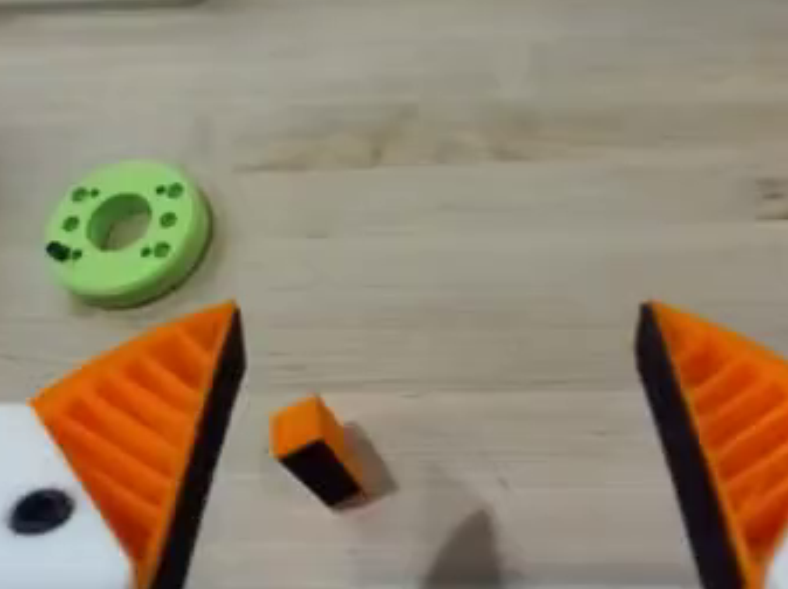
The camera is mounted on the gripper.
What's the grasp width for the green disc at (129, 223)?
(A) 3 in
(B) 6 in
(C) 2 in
(A) 3 in

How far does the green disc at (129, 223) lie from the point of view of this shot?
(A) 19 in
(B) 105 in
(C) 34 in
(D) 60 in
(A) 19 in

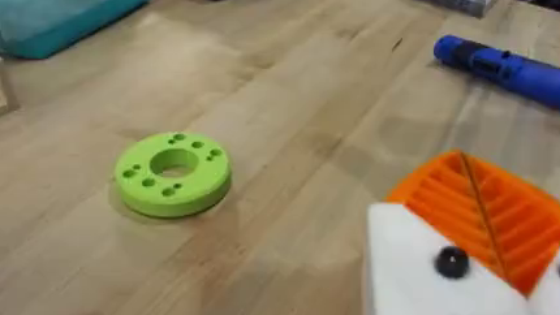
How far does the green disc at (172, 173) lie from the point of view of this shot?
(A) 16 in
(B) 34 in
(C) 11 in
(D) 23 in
(A) 16 in

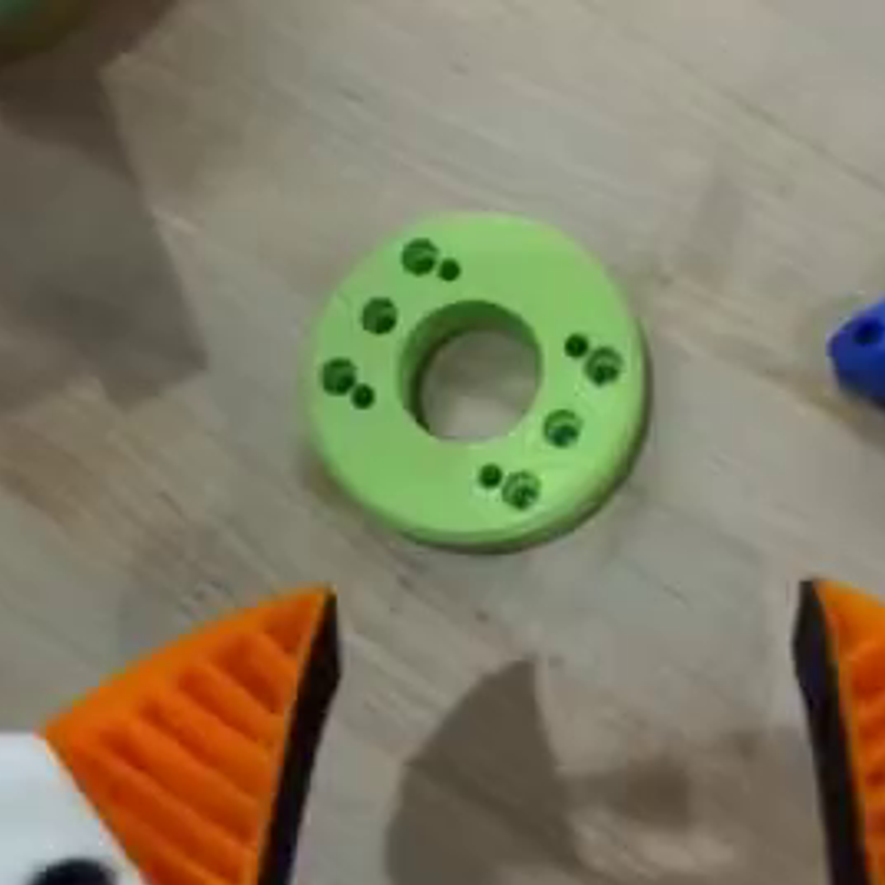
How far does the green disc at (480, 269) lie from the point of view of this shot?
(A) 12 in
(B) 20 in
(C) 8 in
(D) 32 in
(A) 12 in

